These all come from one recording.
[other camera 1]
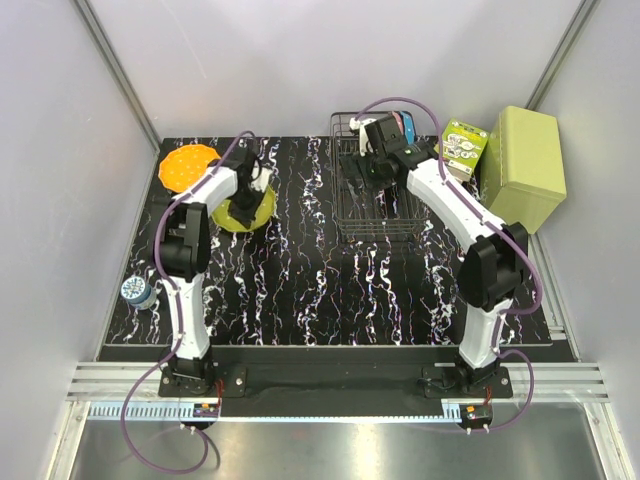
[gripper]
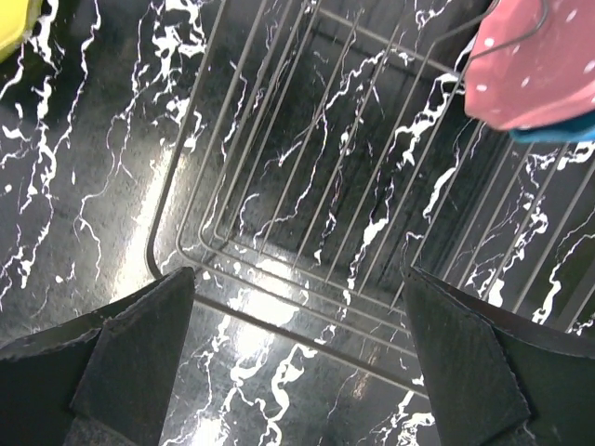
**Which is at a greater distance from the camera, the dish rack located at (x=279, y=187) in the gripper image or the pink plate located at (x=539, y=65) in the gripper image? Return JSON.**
{"result": "dish rack"}

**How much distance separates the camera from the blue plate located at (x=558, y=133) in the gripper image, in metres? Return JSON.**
{"result_m": 0.195}

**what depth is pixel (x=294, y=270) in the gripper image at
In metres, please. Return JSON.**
{"result_m": 0.329}

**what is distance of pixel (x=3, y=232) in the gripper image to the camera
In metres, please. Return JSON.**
{"result_m": 0.324}

